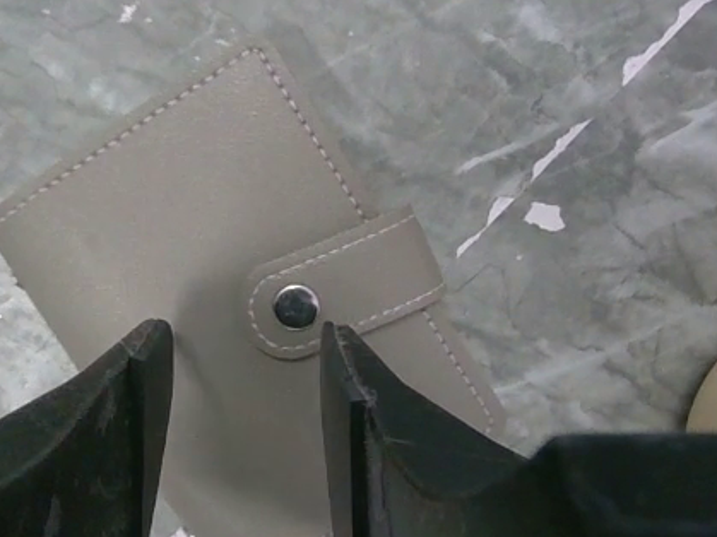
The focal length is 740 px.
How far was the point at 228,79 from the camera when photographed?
0.162 metres

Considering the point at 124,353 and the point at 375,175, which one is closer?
the point at 124,353

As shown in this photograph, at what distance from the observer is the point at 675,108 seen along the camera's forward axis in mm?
173

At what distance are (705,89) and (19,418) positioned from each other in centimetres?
15.6

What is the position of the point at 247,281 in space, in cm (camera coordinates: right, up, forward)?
(-2.5, -0.3, 16.6)

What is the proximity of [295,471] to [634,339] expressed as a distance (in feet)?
0.283

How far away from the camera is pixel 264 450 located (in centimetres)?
17.6

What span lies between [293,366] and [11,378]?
2.86 inches

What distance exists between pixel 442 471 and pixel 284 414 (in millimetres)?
101

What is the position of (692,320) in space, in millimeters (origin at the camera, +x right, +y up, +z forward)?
(77, -12, 184)

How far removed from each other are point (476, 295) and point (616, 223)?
0.117ft

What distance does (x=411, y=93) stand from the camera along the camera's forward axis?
16.8cm

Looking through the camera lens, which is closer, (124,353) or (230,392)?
(124,353)

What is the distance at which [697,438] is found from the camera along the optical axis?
3.8 centimetres

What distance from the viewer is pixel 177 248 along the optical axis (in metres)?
0.169

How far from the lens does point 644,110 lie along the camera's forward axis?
0.565ft

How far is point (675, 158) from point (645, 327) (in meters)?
0.040

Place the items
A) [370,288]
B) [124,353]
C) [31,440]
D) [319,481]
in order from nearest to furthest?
[31,440] → [124,353] → [370,288] → [319,481]

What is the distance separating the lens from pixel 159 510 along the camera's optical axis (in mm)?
187

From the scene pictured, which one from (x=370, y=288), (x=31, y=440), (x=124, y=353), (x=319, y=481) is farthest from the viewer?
(x=319, y=481)

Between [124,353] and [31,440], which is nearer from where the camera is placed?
[31,440]

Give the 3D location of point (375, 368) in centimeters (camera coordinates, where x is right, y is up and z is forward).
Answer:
(0.2, -1.5, 11.7)

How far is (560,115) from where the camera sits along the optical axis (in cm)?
17.1
